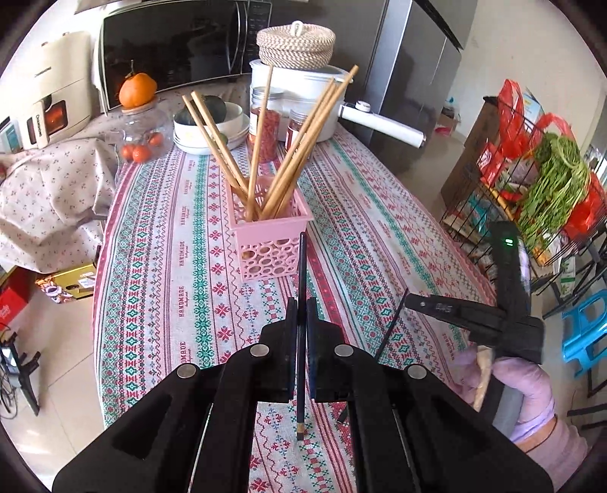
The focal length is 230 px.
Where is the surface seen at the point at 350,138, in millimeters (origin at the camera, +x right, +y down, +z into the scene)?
(126, -293, 572)

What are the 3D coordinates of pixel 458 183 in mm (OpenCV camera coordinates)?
(780, -322, 957)

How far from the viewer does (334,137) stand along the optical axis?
55.9cm

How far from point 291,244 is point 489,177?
0.43m

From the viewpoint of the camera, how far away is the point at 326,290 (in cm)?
28.4

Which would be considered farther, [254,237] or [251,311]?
[251,311]

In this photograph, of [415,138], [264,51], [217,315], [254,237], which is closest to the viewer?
[254,237]

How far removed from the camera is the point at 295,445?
16.3 centimetres

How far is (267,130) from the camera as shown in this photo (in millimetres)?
385

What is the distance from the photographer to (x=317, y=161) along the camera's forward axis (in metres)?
0.47

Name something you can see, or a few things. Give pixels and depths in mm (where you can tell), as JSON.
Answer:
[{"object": "blue stool", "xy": [583, 330]}, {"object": "wire rack", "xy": [530, 182]}, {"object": "pink perforated holder", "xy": [271, 235], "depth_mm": 221}, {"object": "dark chopstick", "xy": [302, 265]}, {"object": "orange", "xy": [137, 89], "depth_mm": 276}, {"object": "white pot", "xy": [304, 84], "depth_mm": 370}]

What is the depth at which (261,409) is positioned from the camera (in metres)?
0.18

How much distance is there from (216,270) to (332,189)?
0.25 meters

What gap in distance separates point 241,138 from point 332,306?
374mm

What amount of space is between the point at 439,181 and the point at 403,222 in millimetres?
1130

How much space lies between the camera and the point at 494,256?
0.15 m

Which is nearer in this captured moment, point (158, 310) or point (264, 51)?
point (158, 310)

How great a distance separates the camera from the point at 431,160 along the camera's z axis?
4.655 ft
